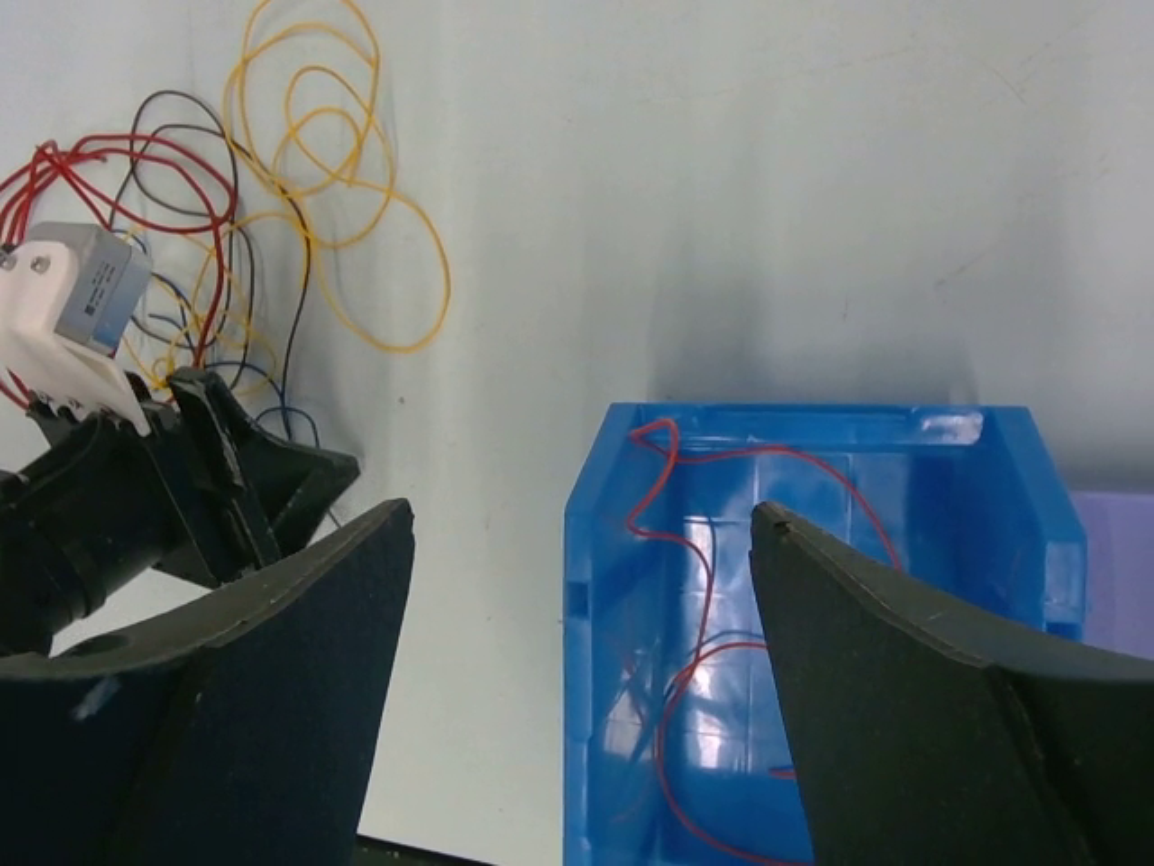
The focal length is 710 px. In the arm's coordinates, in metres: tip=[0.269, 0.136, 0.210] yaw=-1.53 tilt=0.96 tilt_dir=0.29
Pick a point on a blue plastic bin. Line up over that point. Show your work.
Blue plastic bin: at (963, 488)
Spot straight below the gripper: (717, 483)
Gap right in the image ≈ 0.101 m
Gap up in the image ≈ 0.000 m
Image right, in the arm's axes = (cos(yaw), sin(yaw)) = (cos(-1.53), sin(-1.53)) = (0.041, -0.999)
Image up, in the arm's axes = (-sin(yaw), cos(yaw)) = (0.999, 0.041)
Move = gap right · image right + gap up · image up = 0.101 · (0.041, -0.999) + 0.000 · (0.999, 0.041) = (0.004, -0.101) m
Target = tip + move = (0.269, 0.136) + (0.004, -0.101) = (0.273, 0.035) m
Distance to move = √(0.004² + (-0.101)²) = 0.101 m
Already lined up (within 0.02 m)? 0.101 ≥ 0.02, so no
